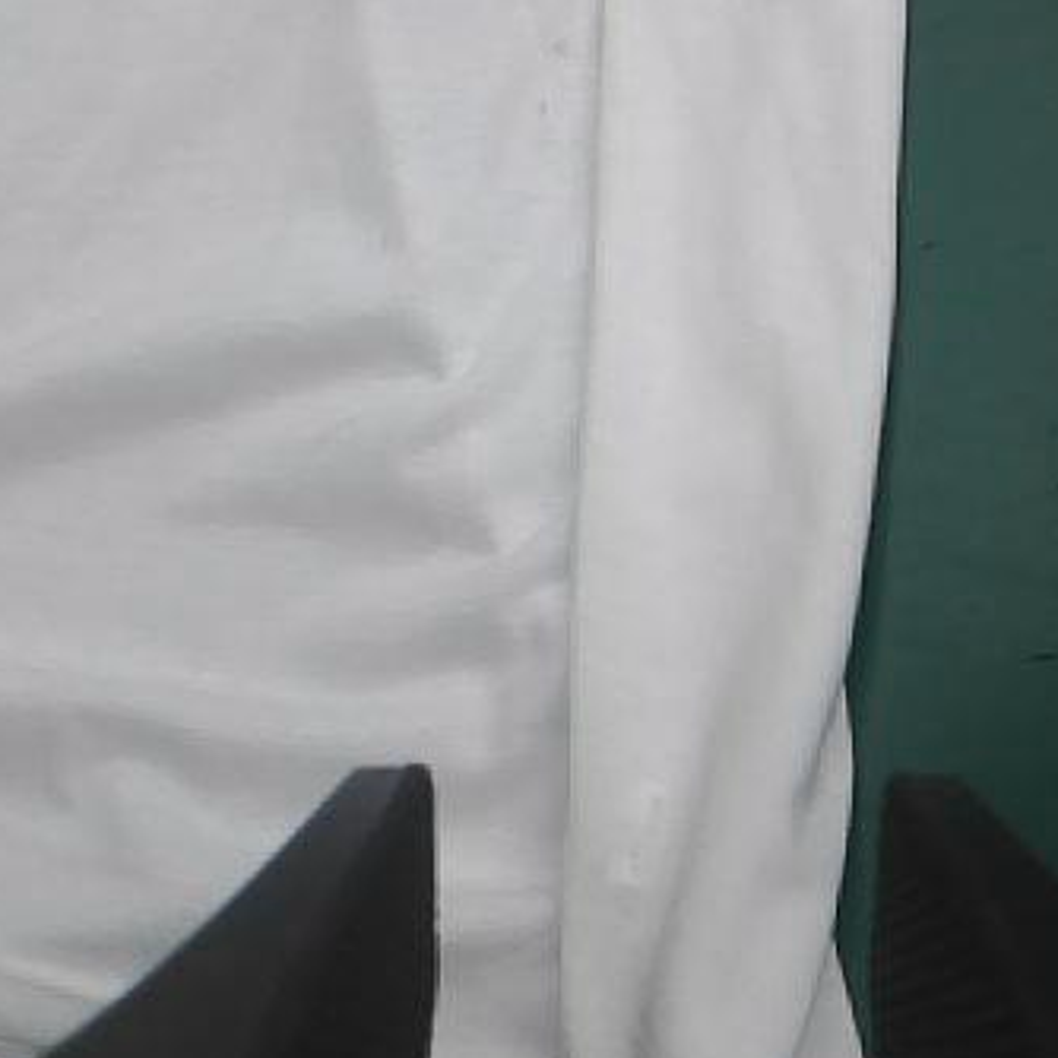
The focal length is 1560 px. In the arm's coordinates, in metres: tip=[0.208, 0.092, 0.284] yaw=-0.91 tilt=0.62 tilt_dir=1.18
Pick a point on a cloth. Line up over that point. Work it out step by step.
Cloth: at (264, 261)
Where the gripper would land: (974, 799)
Gap right in the image ≈ -0.157 m
Gap up in the image ≈ 0.119 m
Image right, in the arm's axes = (cos(yaw), sin(yaw)) = (cos(-0.91), sin(-0.91)) = (0.614, -0.790)
Image up, in the arm's axes = (-sin(yaw), cos(yaw)) = (0.790, 0.614)
Move = gap right × image right + gap up × image up = -0.157 × (0.614, -0.790) + 0.119 × (0.790, 0.614) = (-0.002, 0.197) m
Target = tip + move = (0.208, 0.092) + (-0.002, 0.197) = (0.206, 0.289) m
Length of the move = √((-0.002)² + 0.197²) = 0.197 m
Lined up already (within 0.02 m)? 0.197 ≥ 0.02, so no
